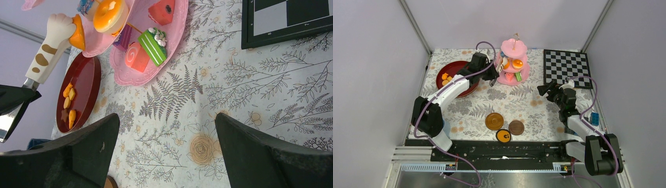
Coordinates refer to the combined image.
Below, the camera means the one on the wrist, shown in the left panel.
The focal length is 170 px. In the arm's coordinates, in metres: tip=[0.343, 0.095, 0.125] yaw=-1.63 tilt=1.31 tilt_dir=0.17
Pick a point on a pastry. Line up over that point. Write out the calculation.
Pastry: pixel (77, 33)
Where the gripper would land: (225, 131)
Offset right in the picture: about -0.175 m
Offset up in the picture: about 0.168 m
Picture right, in the arm's axes = (cos(yaw), sin(yaw)) = (cos(-1.63), sin(-1.63)) = (-0.059, -0.998)
Picture up, in the arm's axes = (-sin(yaw), cos(yaw)) = (0.998, -0.059)
Move = offset right * picture right + offset up * picture up = -0.175 * (-0.059, -0.998) + 0.168 * (0.998, -0.059) = (0.178, 0.165) m
New position = tip + move = (0.343, 0.095) + (0.178, 0.165) = (0.521, 0.260) m
Distance to move = sqrt(0.178^2 + 0.165^2) = 0.243 m
Lined up before the move (within 0.02 m)? 0.243 >= 0.02, so no
